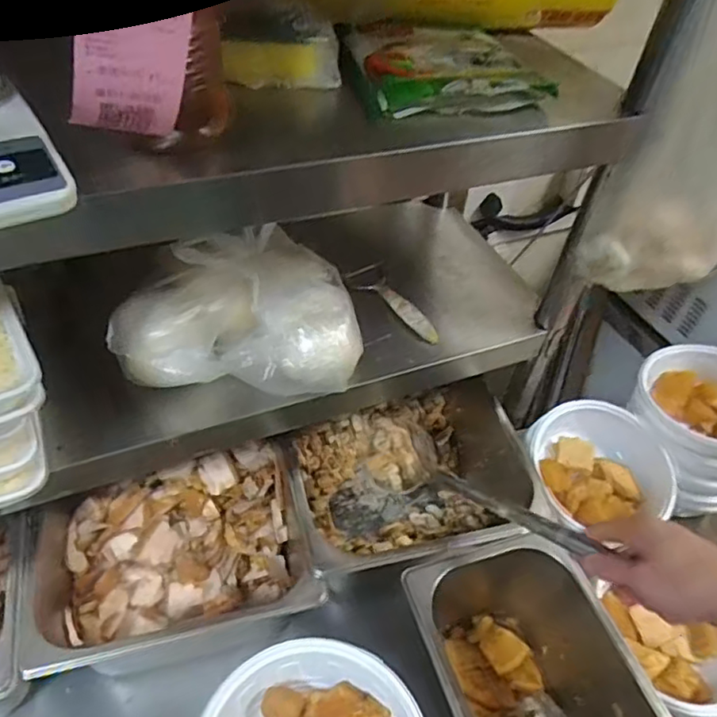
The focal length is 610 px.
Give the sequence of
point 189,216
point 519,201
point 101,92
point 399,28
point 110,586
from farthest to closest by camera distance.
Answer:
point 519,201, point 189,216, point 110,586, point 399,28, point 101,92

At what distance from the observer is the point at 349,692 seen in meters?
0.501

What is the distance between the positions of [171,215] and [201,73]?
13.65 inches

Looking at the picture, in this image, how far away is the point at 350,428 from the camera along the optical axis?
822 mm

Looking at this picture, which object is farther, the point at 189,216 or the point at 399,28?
the point at 189,216

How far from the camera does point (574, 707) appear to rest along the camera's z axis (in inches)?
24.86

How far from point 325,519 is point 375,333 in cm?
24.5

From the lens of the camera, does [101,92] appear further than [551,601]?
No

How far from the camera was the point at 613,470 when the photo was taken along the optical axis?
76.4 centimetres

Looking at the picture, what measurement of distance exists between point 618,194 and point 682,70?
0.113 m

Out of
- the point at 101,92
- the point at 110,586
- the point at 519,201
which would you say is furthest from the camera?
the point at 519,201

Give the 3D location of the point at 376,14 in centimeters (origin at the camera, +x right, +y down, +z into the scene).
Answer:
(1.6, -31.5, 56.2)

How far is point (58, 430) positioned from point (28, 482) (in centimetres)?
11.3

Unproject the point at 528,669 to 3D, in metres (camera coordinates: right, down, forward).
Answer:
(0.186, 0.341, 0.670)

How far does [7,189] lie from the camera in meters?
0.347

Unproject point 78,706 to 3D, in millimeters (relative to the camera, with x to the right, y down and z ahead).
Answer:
(-288, 358, 631)

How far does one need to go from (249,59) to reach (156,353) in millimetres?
256

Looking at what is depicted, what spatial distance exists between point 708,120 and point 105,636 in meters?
0.721

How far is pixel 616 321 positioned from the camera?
1.156 m

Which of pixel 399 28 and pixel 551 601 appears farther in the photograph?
pixel 551 601

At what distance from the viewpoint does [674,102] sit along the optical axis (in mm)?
511

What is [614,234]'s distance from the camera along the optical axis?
0.582m

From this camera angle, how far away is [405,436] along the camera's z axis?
0.679 metres
